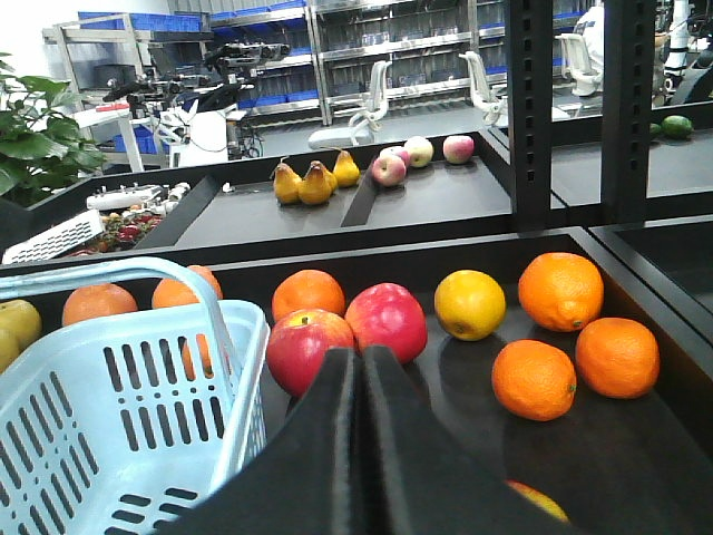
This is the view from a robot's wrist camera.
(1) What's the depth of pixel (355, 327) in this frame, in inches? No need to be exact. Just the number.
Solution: 24
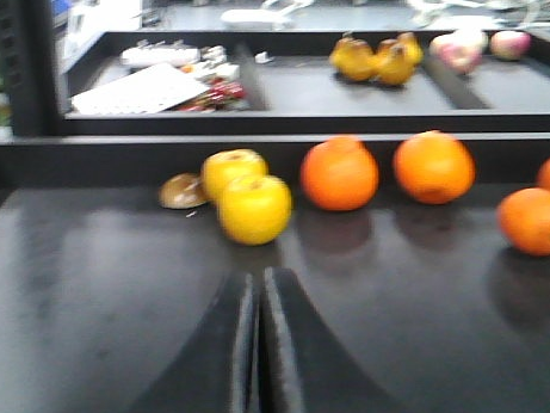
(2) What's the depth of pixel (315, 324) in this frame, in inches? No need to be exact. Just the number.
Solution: 4
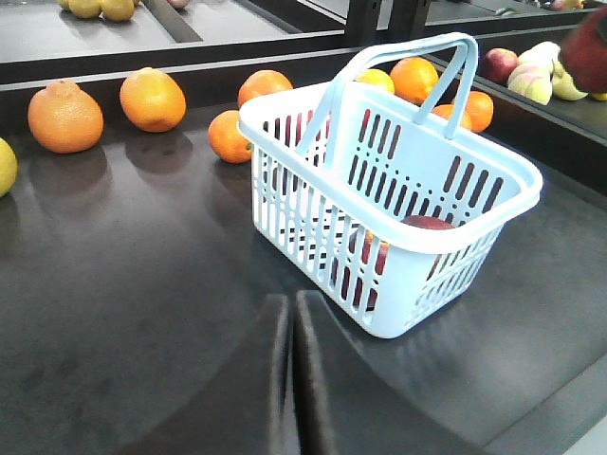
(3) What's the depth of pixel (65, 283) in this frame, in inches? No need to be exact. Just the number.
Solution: 19
